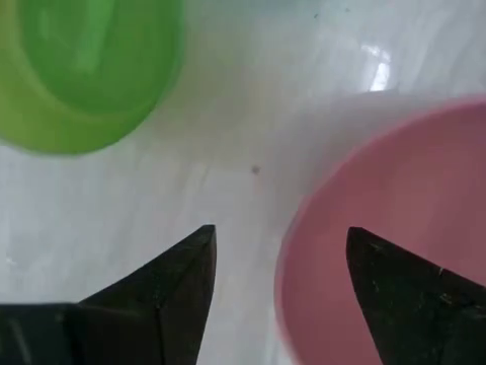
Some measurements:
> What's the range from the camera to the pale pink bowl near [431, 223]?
19 centimeters
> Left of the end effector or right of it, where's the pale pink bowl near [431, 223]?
right
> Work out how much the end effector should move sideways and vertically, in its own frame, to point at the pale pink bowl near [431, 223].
right by 9 centimeters and down by 3 centimeters
